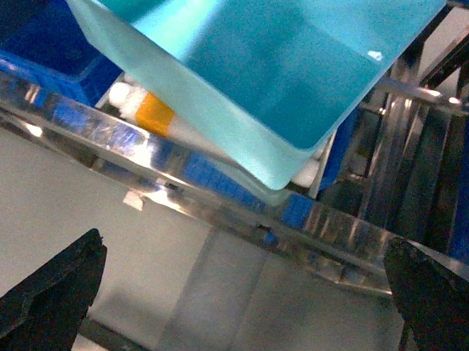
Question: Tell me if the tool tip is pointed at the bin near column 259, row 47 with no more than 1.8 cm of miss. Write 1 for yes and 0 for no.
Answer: 0

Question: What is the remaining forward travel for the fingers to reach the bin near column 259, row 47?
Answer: 37.1 cm

